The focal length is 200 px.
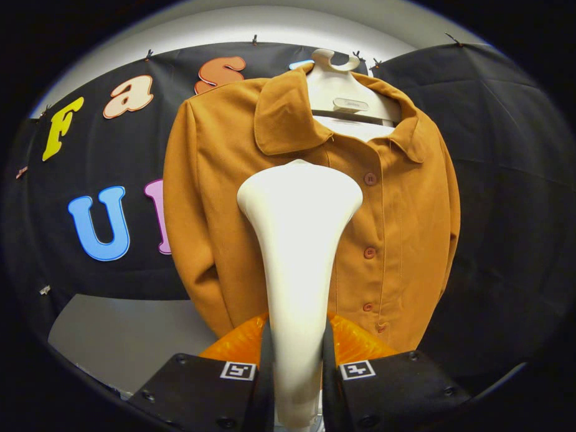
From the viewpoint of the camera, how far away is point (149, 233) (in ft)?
2.067

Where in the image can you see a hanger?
[347,99]

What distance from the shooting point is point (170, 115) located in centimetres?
57.2

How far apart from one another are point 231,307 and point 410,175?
288 millimetres

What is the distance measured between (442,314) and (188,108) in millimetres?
1040

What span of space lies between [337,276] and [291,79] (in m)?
0.260

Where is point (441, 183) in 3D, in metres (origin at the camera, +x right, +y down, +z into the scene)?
(0.232, -0.060, 0.242)

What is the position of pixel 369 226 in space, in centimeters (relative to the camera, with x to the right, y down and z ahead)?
(9.0, 1.2, 21.3)

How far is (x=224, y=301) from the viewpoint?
207 mm

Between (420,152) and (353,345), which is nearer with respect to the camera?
(353,345)

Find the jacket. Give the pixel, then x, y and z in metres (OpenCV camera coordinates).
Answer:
(354,274), at (0.076, 0.076, 0.215)

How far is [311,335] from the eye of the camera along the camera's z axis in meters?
0.096

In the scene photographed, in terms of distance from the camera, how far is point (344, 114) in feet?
0.734

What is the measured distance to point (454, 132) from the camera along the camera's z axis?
52.8 cm

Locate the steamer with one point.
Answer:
[299, 243]

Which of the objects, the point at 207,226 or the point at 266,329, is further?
the point at 207,226

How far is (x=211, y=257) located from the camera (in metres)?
0.203

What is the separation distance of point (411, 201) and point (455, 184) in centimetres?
14.8

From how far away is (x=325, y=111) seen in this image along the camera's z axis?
220mm

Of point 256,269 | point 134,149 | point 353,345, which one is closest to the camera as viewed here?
point 353,345
